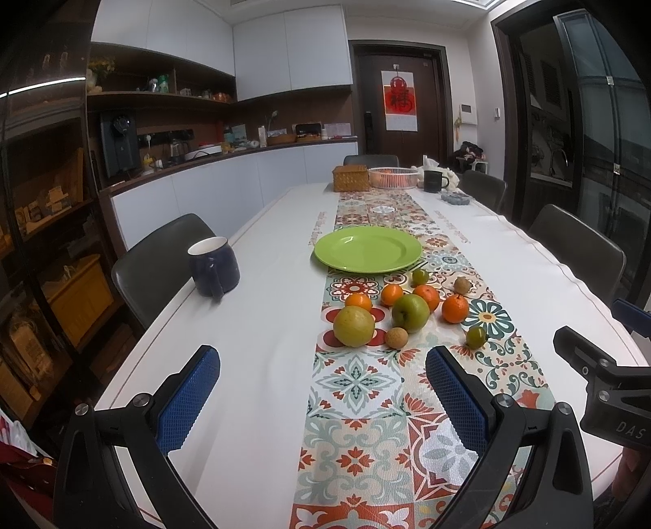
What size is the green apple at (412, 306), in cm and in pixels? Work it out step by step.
Real size ≈ 4.5 cm
Opposite edges: (403, 328), (418, 295)
Size in pixels = √((418 - 403)² + (328 - 295)²) = 36 px
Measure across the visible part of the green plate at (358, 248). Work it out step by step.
Real size ≈ 21.8 cm
Opposite edges: (314, 250), (421, 250)
Size in pixels = 421 - 314 = 107 px
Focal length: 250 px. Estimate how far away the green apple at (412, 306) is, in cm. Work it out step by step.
Distance = focal length · real size / size in pixels = 250 · 4.5 / 36 = 31.2 cm
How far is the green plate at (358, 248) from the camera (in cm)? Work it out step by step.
Distance = focal length · real size / size in pixels = 250 · 21.8 / 107 = 50.9 cm
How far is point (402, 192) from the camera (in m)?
1.00
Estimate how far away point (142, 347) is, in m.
0.31
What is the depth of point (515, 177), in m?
1.49
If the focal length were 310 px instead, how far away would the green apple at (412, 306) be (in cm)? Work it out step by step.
Distance = focal length · real size / size in pixels = 310 · 4.5 / 36 = 38.8 cm
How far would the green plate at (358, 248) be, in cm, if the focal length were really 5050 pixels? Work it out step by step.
Distance = focal length · real size / size in pixels = 5050 · 21.8 / 107 = 1028.9 cm
